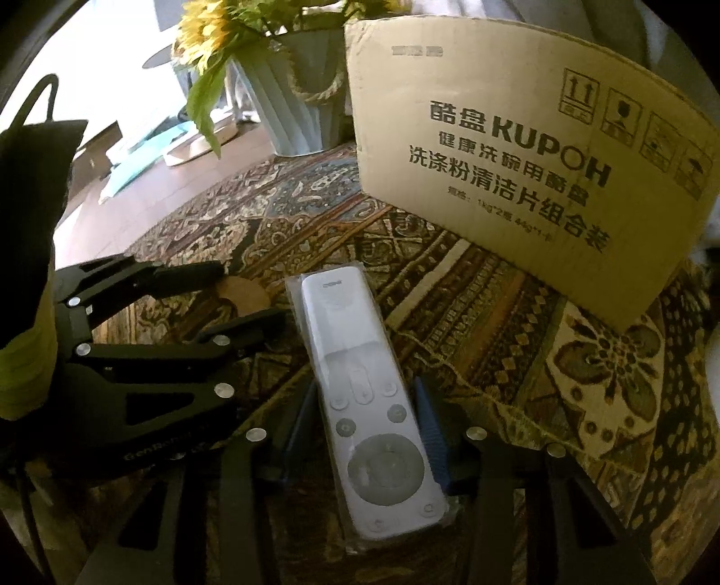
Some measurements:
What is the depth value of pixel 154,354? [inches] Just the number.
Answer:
3.1
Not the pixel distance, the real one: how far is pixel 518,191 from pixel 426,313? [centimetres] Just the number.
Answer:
8.7
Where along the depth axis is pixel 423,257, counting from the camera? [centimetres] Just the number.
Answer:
17.5
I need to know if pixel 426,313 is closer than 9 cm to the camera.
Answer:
Nope
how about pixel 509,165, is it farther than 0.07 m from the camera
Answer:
Yep
